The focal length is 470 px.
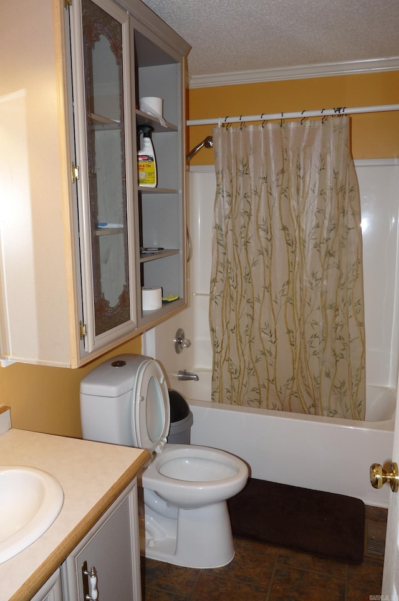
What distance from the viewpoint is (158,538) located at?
88.6 inches

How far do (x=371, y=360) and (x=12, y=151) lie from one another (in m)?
2.54

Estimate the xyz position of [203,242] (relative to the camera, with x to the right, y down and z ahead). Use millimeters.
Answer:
(29, -414, 3354)

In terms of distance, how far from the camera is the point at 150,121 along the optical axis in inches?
76.0

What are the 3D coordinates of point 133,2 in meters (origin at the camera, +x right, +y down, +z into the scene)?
(-0.23, -1.02, 1.62)

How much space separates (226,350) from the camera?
2.81m

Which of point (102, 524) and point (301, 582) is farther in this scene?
point (301, 582)

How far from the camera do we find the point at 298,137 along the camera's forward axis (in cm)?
252

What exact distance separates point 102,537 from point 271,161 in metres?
2.03

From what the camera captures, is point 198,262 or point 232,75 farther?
point 198,262

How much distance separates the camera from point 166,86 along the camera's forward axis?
217cm

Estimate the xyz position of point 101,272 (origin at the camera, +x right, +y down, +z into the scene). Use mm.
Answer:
(-324, -92, 1569)

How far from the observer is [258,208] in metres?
2.64

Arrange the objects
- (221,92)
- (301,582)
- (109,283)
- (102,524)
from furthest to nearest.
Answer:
1. (221,92)
2. (301,582)
3. (109,283)
4. (102,524)

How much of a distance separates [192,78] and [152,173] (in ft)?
3.95

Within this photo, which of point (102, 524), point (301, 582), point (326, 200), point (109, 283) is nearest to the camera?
point (102, 524)

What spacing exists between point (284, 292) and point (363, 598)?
1476 millimetres

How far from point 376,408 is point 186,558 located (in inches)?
60.5

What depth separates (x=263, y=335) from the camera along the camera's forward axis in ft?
8.98

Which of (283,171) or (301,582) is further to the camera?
(283,171)

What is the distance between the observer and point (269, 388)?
110 inches

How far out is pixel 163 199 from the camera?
90.0 inches

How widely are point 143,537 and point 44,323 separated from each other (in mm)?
1308
